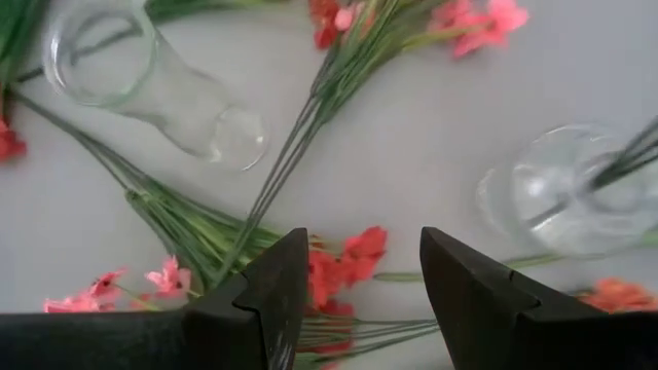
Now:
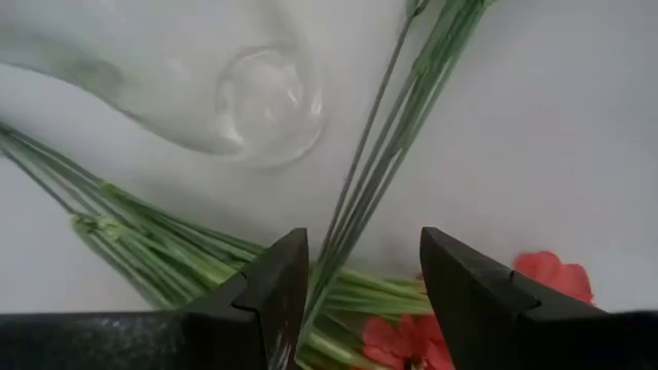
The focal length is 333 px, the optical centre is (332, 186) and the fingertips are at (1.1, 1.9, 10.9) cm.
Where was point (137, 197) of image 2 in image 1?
[160, 181]
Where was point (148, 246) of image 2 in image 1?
[165, 208]
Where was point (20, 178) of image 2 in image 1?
[98, 169]
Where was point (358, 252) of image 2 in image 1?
[269, 218]
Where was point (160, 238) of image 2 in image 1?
[172, 205]
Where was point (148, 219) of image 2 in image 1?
[166, 193]
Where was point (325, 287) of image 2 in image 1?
[246, 233]
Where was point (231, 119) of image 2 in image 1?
[215, 143]
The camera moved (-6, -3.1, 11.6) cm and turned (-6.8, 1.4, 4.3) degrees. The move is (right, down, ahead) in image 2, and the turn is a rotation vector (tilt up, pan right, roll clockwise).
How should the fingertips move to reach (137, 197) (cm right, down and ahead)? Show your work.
Match in image 1: (160, 181)
Lens distortion: small
With the camera's turn undone = (160, 181) rotated by (6.8, -1.4, -4.3) degrees = (147, 154)
Parallax in y = 154 − 197 = -43 px
Pixels from centre = 154 − 186 = -32 px
Depth = (focal length × move down − pixels from centre × move ahead) / parallax = (333 × (-3.1) − (-32) × 11.6) / (-43) = (-1032.3 − (-371.2)) / (-43) = -661.1 / (-43) = 15.4 cm
Right of the camera = (x − centre x) × depth / focal length = (137 − 332) × 15.4 / 333 = -9.0 cm
Down from the camera = (y − centre y) × depth / focal length = (197 − 186) × 15.4 / 333 = 0.5 cm
Offset = (right, down, depth) − fingertips = (-9.0, 0.5, 15.4) − (1.1, 1.9, 10.9) = (-10.1, -1.4, 4.5) cm
Between the fingers? no
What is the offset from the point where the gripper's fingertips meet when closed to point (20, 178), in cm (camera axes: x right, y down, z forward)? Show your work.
Match in image 1: (98, 169)
Lens distortion: small
With the camera's turn undone = (98, 169) rotated by (6.8, -1.4, -4.3) degrees = (81, 147)
Parallax in x = 81 − 20 = 61 px
Pixels from centre = 81 − 332 = -251 px
Depth = (focal length × move right − pixels from centre × move ahead) / parallax = (333 × (-6) − (-251) × 11.6) / 61 = (-1998 − (-2911.6)) / 61 = 913.6 / 61 = 15.0 cm
Right of the camera ≈ -14.3 cm
Down from the camera ≈ -0.4 cm
Offset = (right, down, depth) − fingertips = (-14.3, -0.4, 15.0) − (1.1, 1.9, 10.9) = (-15.4, -2.3, 4.1) cm
Between the fingers? no
